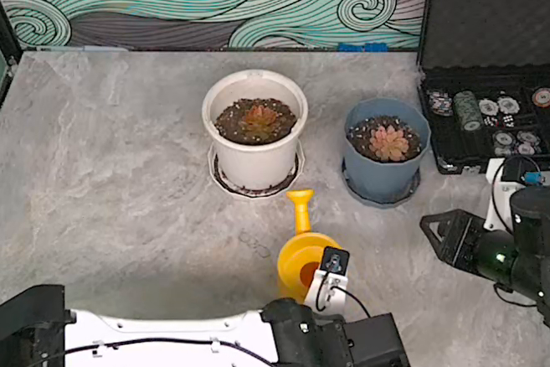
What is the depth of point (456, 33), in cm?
110.4
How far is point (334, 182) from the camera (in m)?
1.034
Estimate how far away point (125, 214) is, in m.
0.997
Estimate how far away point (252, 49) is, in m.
1.265
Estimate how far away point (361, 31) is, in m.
1.240
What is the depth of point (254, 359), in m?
0.503
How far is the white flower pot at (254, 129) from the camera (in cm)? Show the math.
Real span ≈ 19.5 cm
Edges: (254, 70), (254, 188)
Apparent span = 188 - 70 = 118 px
Focal length ≈ 610 px
Depth = focal length × real span / apparent span = 610 × 19.5 / 118 = 100.8 cm
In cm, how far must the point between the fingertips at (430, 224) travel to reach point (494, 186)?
12.2
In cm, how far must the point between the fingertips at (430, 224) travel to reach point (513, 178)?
14.2
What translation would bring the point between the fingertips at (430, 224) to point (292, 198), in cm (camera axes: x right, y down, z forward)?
-18.4, -2.4, 7.0
